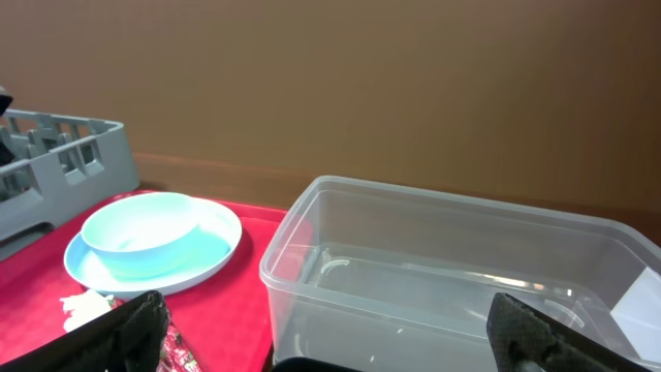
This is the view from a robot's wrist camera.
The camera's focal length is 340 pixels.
Side to side, the width of the bowl is about 11.9 centimetres.
The range from the camera to the bowl is 41.1 centimetres.
The direct distance between the bowl at (138,233) and the light blue plate at (217,242) works out to 10.2 centimetres.
